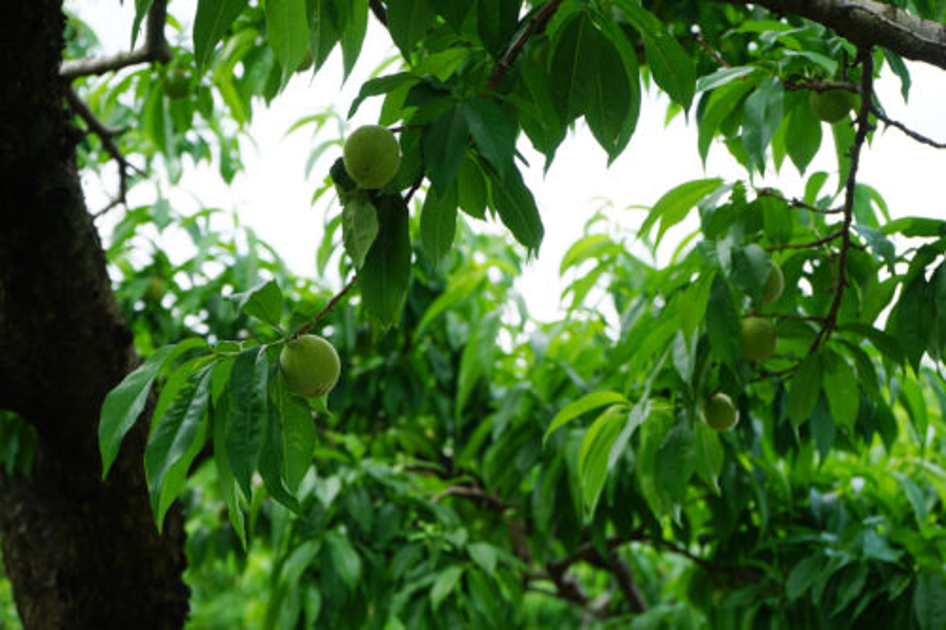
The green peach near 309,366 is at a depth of 118.1 cm.
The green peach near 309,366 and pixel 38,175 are 59.3 cm apart.
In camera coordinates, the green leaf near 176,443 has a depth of 114.6 cm.
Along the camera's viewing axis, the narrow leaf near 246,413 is 112.2 cm out.
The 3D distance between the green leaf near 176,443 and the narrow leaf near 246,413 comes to 6.5 cm.
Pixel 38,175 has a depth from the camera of 163.2 cm.
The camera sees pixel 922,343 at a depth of 138.6 cm.
